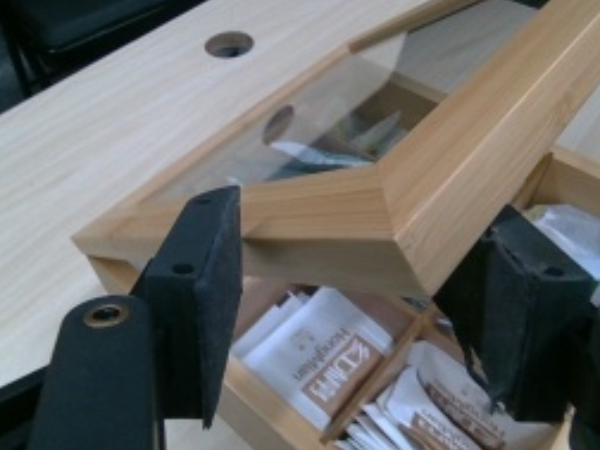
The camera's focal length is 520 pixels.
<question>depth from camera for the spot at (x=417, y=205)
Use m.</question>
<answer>That's 0.085 m.</answer>
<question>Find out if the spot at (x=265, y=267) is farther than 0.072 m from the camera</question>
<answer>yes</answer>
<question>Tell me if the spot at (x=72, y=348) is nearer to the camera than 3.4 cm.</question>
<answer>no</answer>
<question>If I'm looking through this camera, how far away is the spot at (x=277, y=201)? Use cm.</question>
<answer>Approximately 13.3 cm.</answer>
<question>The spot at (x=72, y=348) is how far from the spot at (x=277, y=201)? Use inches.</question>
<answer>About 3.0 in, straight-line.</answer>
